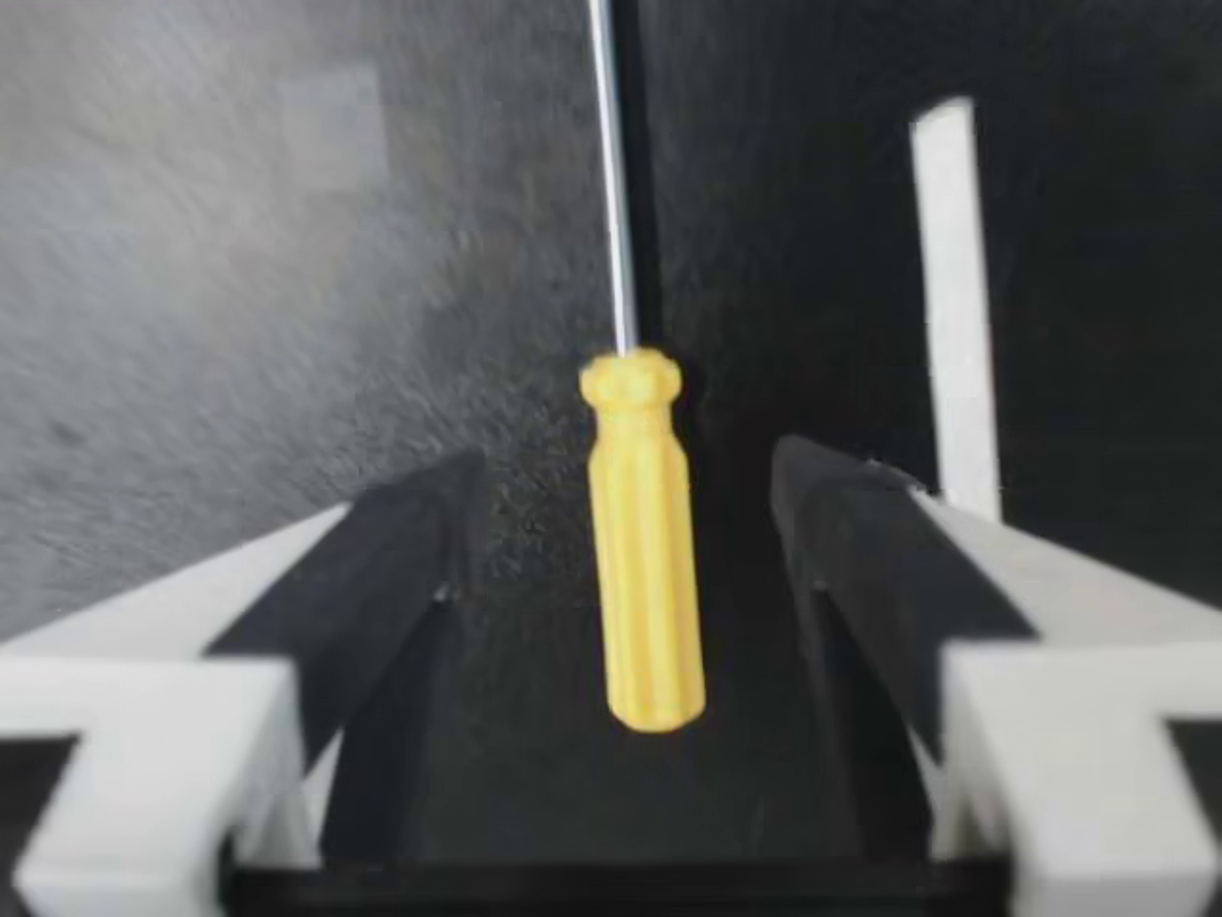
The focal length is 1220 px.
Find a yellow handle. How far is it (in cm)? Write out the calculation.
Position in the image: (638, 467)
Edges: (628, 357), (660, 730)
Span in the image = √((660 - 628)² + (730 - 357)²) = 374 px
Actual span ≈ 6.9 cm
Distance from the camera = focal length · actual span / span in the image = 1220 · 6.9 / 374 = 22.5 cm
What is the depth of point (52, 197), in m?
0.235
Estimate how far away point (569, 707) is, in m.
0.240
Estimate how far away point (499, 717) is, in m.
0.243
